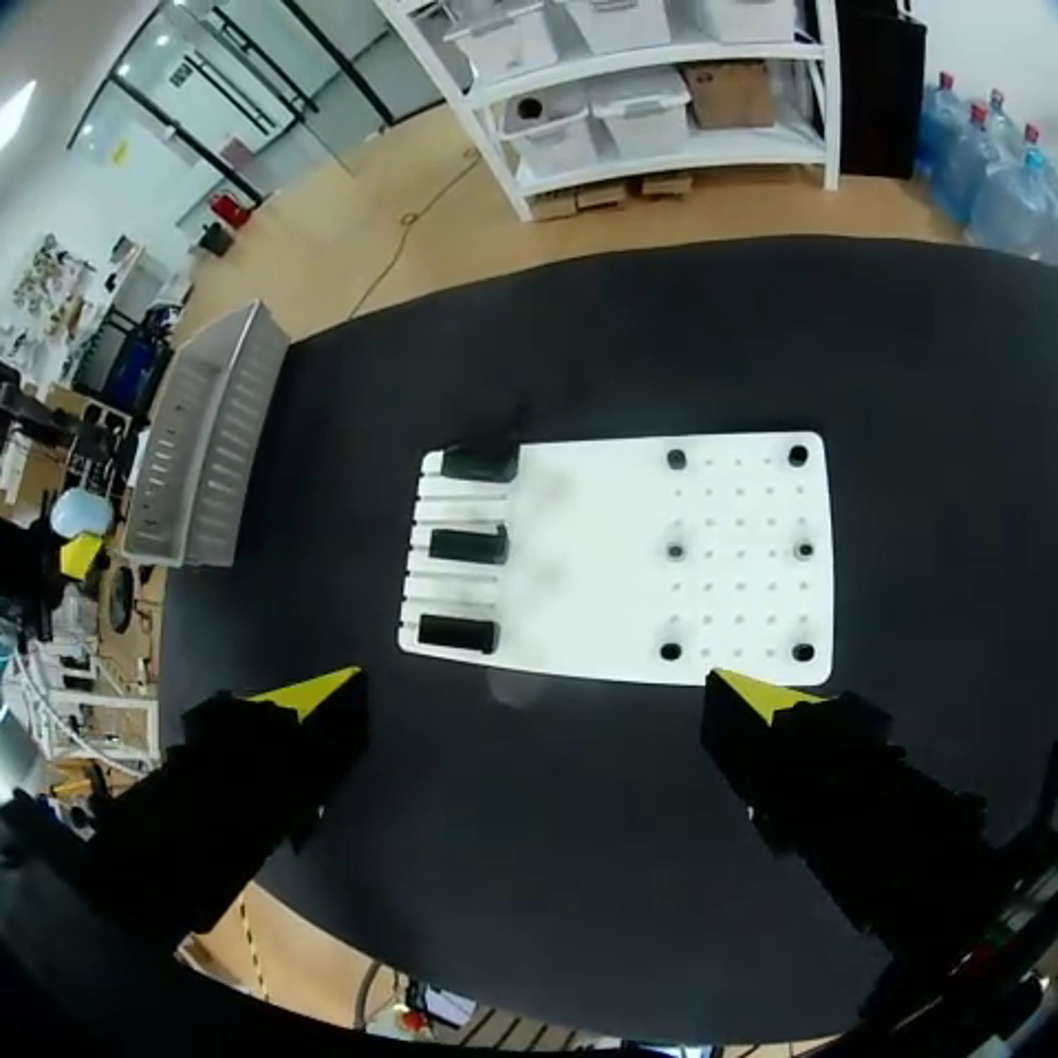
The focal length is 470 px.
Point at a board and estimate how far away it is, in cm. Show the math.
Location: (605, 580)
Edges: (613, 439), (617, 679)
Size in pixels = √((617 - 613)² + (679 - 439)²) = 240 px
Actual size ≈ 15.7 cm
Depth = focal length · actual size / size in pixels = 470 · 15.7 / 240 = 30.7 cm
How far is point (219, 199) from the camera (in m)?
2.440
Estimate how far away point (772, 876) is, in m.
0.205
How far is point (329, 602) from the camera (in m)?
0.373
